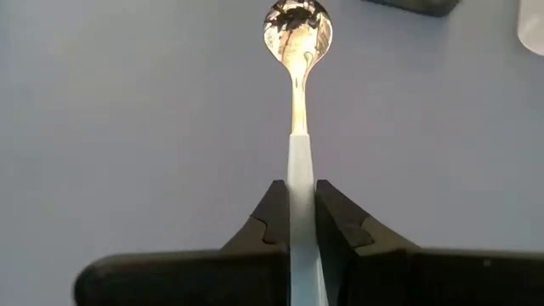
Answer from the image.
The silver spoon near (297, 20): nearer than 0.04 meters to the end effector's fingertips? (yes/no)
no
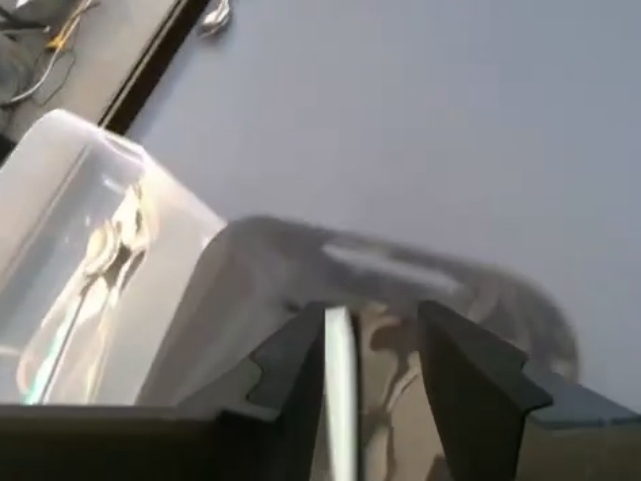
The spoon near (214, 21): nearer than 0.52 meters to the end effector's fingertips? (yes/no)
yes
